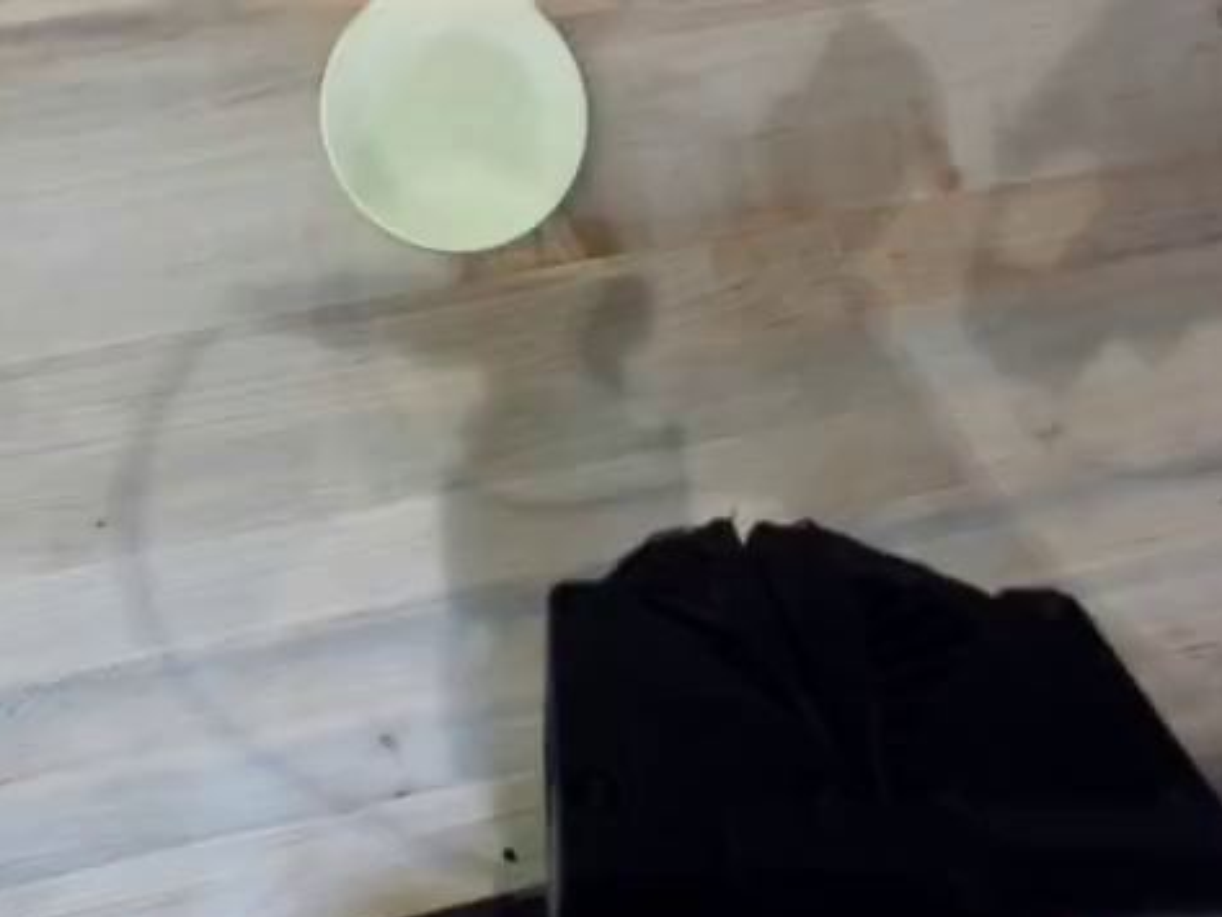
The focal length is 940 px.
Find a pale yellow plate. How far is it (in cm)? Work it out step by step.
Position in the image: (450, 81)
Endpoints: (321, 126), (585, 126)
Size in the image = 585 − 321 = 264 px
Actual size ≈ 11.4 cm
Distance from the camera = focal length × actual size / size in the image = 940 × 11.4 / 264 = 40.6 cm
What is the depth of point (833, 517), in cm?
45.1
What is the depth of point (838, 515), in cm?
45.1
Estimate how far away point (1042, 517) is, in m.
0.46
